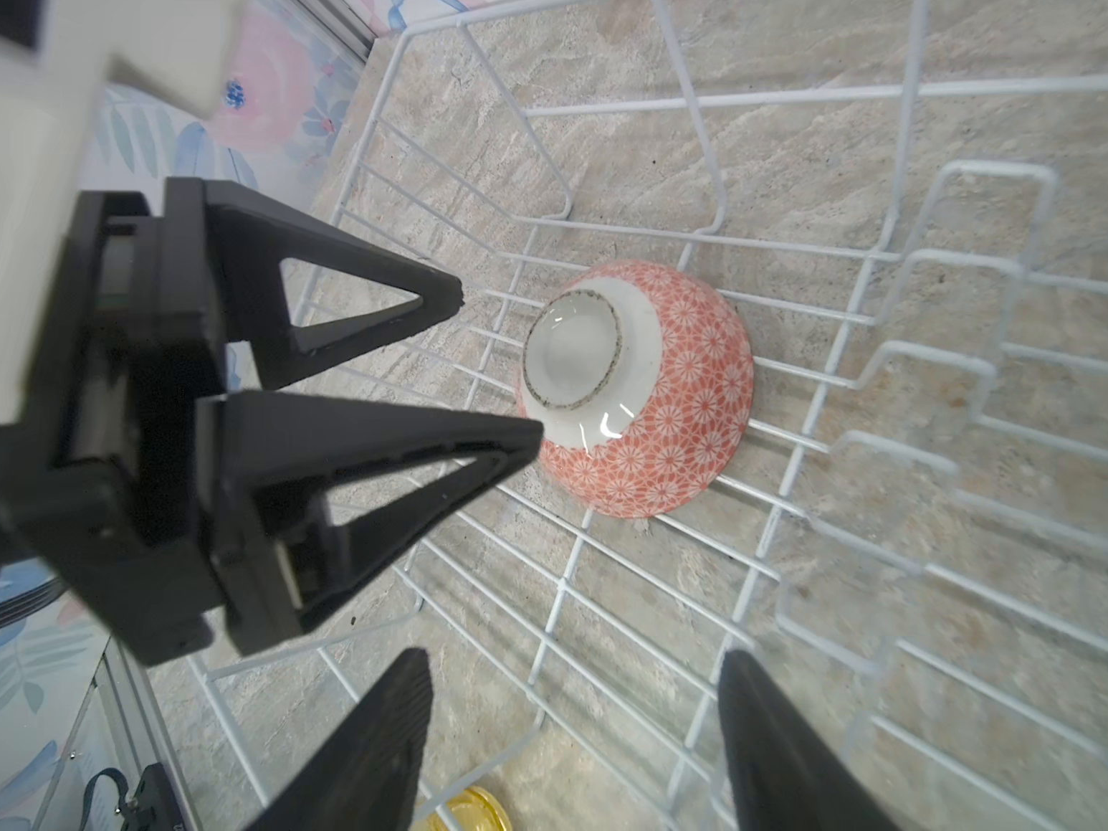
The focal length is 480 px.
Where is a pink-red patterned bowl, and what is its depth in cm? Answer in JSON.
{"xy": [636, 381], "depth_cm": 18.3}
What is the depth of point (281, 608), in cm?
10.7
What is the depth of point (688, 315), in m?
0.19
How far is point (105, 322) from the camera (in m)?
0.10
